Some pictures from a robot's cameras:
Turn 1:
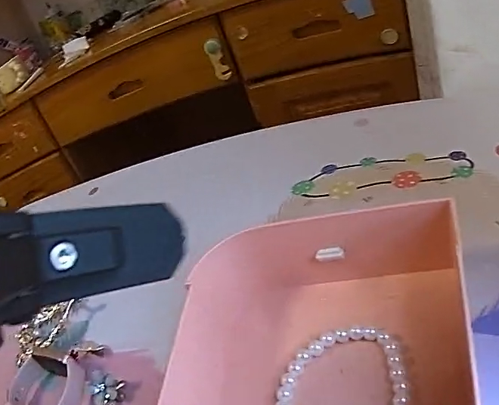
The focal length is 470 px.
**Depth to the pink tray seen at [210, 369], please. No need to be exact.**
8 inches

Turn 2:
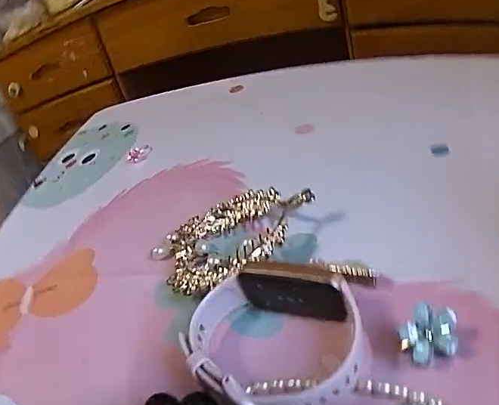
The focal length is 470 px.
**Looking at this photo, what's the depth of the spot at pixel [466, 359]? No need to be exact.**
6 inches

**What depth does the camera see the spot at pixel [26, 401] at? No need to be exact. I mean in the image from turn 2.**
8 inches

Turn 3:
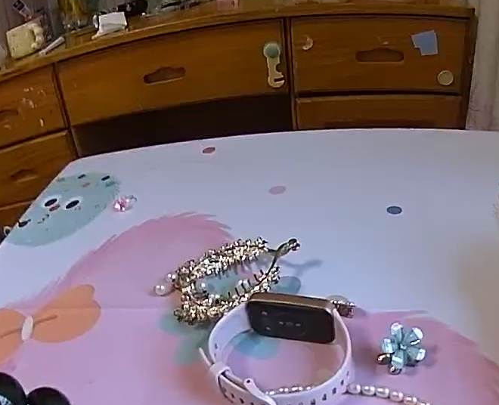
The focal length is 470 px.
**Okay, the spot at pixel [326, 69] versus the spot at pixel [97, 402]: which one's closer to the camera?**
the spot at pixel [97, 402]

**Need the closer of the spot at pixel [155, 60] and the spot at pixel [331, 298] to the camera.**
the spot at pixel [331, 298]

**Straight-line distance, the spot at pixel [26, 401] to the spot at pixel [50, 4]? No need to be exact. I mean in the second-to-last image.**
43 inches

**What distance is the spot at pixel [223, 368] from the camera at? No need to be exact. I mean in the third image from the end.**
9 inches

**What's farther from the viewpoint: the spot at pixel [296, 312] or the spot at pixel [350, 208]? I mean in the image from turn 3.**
the spot at pixel [350, 208]

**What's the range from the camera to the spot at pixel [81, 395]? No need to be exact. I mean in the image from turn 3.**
8 inches

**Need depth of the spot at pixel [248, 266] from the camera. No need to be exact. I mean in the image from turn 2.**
7 inches

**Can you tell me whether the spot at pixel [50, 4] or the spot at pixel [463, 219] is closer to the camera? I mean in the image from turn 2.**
the spot at pixel [463, 219]

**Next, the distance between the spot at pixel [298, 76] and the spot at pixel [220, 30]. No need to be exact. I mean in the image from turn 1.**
7 inches

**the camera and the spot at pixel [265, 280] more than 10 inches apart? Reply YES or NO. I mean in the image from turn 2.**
NO

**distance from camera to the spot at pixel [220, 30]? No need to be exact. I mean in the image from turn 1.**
34 inches

